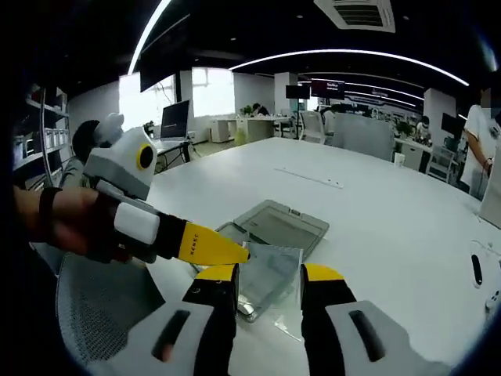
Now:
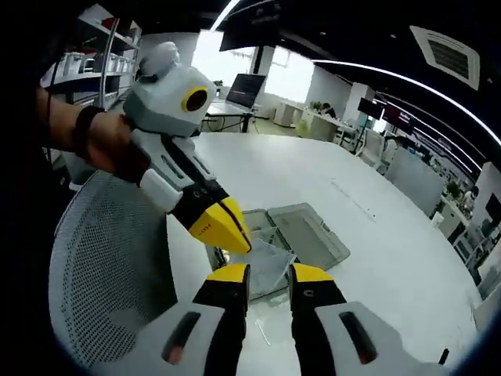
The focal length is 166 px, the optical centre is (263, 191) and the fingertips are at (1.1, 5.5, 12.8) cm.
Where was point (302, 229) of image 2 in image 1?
[273, 224]
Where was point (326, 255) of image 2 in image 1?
[307, 236]
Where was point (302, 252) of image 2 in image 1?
[281, 243]
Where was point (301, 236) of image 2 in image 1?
[275, 230]
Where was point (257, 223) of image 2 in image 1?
[230, 237]
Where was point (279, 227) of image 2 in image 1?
[250, 231]
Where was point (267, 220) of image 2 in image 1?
[237, 229]
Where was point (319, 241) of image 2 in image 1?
[294, 227]
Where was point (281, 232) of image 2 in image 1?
[254, 234]
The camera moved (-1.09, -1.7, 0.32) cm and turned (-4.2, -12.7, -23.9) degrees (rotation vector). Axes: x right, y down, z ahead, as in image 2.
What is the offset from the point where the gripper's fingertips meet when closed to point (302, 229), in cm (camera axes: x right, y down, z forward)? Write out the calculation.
Match in image 1: (273, 224)
Lens distortion: small
Without the rotation = (273, 224) rotated by (4.2, 12.7, 23.9) degrees = (297, 221)
Shift in y = 221 - 229 = -8 px, too small to triangulate
Depth by eye ≈ 32.9 cm
Right of the camera ≈ 8.0 cm
Down from the camera ≈ 8.0 cm
From the fingertips = (right, down, depth) - fingertips = (8.0, 8.0, 32.9) - (1.1, 5.5, 12.8) = (6.9, 2.5, 20.1) cm
If I closed now, would that point be between the fingertips? no
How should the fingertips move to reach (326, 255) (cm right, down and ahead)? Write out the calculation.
Match in image 1: (307, 236)
Lens distortion: small
Without the rotation = (307, 236) rotated by (4.2, 12.7, 23.9) degrees = (325, 249)
Shift in y = 249 - 255 = -6 px, too small to triangulate
Depth by eye ≈ 27.8 cm
Right of the camera ≈ 11.8 cm
Down from the camera ≈ 12.1 cm
From the fingertips = (right, down, depth) - fingertips = (11.8, 12.1, 27.8) - (1.1, 5.5, 12.8) = (10.7, 6.6, 15.0) cm
If I closed now, would that point be between the fingertips? no
